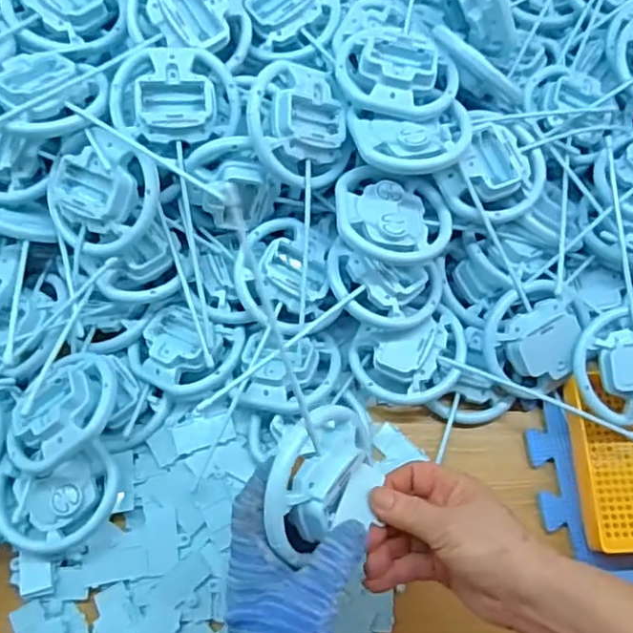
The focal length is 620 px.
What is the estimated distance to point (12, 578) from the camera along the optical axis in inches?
20.23

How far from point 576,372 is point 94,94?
48.0 centimetres

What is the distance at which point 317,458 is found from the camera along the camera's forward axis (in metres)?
0.390

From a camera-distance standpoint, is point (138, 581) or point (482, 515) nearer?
point (482, 515)

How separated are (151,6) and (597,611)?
1.837 feet

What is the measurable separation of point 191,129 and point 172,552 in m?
0.354

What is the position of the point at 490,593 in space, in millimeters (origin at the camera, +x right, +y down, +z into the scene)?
(101, 161, 358)

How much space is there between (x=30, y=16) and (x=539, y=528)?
63.6 cm

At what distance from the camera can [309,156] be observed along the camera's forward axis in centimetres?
52.0

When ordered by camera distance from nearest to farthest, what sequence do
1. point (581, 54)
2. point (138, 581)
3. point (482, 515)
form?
1. point (482, 515)
2. point (138, 581)
3. point (581, 54)

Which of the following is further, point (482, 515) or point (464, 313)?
point (464, 313)

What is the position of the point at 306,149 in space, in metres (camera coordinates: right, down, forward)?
(-0.008, -0.138, 0.517)

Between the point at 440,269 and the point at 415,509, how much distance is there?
254 millimetres

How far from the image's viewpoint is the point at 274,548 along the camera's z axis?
37.6cm

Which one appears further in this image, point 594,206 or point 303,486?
point 594,206

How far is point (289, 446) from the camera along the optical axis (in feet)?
1.234

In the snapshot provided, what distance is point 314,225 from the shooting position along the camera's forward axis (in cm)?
58.8

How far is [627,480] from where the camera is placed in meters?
0.541

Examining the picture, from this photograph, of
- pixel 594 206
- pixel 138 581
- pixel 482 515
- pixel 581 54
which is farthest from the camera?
pixel 581 54

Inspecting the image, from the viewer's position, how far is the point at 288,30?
0.586m

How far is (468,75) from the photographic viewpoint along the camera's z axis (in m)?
0.563

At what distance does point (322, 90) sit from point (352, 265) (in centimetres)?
14.9

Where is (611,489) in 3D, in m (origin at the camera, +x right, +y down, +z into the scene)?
(0.258, 0.151, 0.536)
